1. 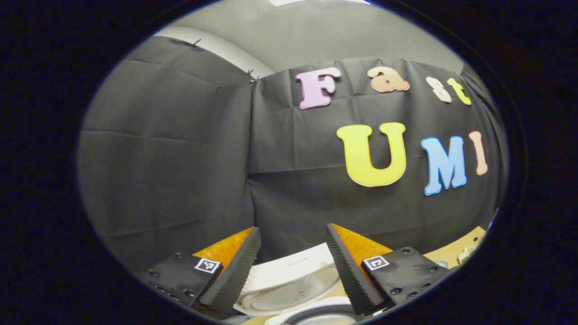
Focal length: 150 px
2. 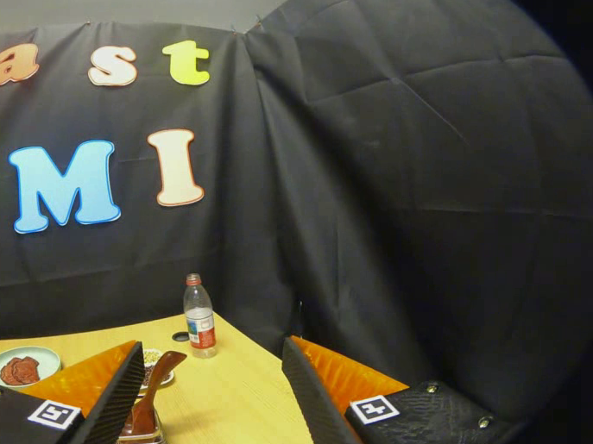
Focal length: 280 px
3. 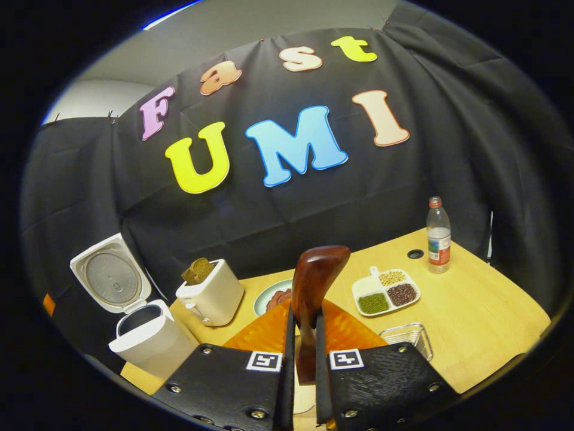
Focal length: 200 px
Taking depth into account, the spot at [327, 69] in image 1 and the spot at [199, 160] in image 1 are 0.98 m apart.
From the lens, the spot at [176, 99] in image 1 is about 0.45 m away.
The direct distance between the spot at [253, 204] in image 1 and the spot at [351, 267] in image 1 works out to 0.80 m.
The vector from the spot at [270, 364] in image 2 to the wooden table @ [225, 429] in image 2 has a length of 0.21 m.
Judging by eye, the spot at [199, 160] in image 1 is 0.58 m from the camera.
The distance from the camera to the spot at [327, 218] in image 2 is 0.85 m.
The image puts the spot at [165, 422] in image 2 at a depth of 0.29 m.
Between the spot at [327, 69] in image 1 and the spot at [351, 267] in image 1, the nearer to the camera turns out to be the spot at [351, 267] in image 1.
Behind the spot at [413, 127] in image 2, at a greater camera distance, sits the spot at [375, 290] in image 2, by 0.11 m.
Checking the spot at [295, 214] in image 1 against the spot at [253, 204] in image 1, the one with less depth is the spot at [295, 214] in image 1.
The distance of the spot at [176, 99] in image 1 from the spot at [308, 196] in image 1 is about 0.85 m.
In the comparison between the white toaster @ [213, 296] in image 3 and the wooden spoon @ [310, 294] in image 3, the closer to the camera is the wooden spoon.
